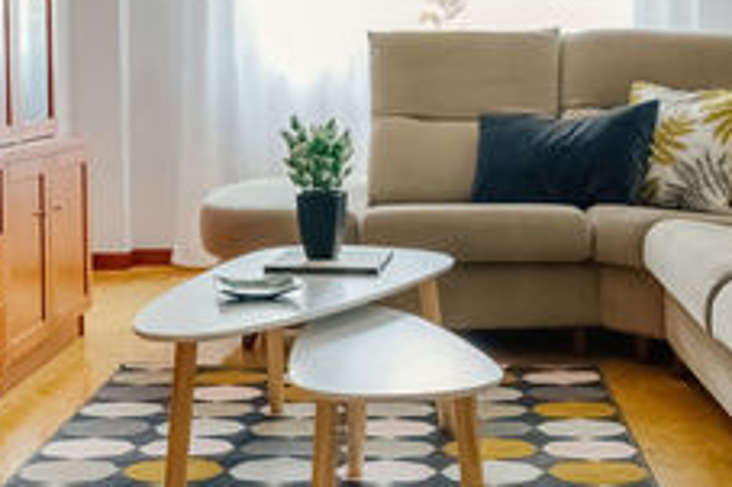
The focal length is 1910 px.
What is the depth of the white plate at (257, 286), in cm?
328.5
